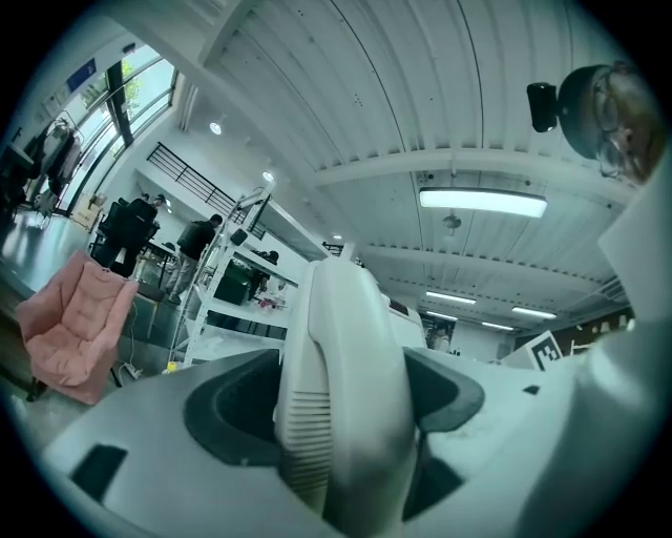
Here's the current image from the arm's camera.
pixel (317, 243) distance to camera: 160 centimeters
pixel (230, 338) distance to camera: 128 centimeters
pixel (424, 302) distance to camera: 542 centimeters
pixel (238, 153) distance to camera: 498 centimeters
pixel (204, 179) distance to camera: 466 centimeters
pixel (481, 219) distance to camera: 155 centimeters
